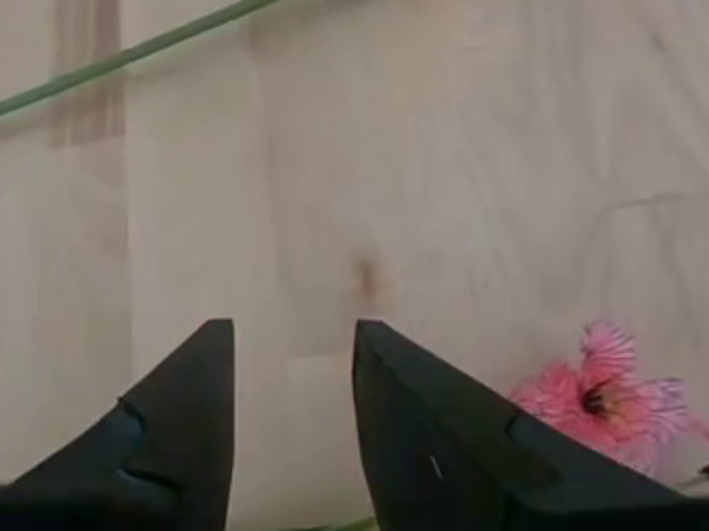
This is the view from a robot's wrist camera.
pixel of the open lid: open lid not visible
